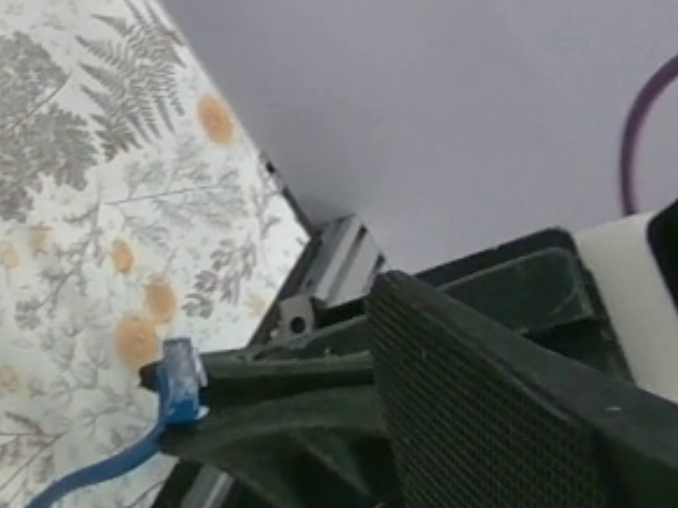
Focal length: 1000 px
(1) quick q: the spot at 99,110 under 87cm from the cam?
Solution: yep
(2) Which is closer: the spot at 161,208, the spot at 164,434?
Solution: spot at 164,434
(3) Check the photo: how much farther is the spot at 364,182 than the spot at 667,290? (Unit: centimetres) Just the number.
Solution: 56.2
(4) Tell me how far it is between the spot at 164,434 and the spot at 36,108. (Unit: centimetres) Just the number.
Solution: 37.7
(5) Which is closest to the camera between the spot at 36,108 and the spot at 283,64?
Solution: spot at 36,108
